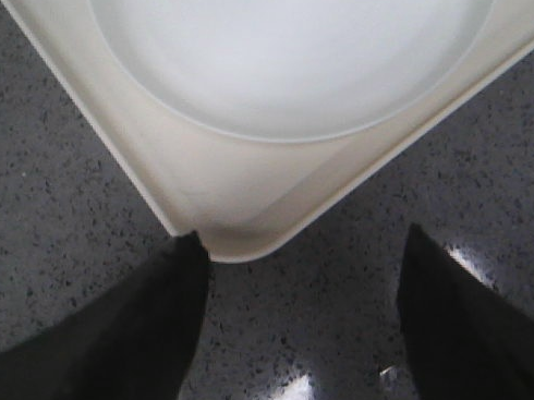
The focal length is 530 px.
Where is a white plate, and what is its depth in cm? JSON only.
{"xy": [284, 27], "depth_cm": 24.8}
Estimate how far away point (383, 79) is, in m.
0.237
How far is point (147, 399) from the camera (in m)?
0.093
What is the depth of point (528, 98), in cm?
23.3
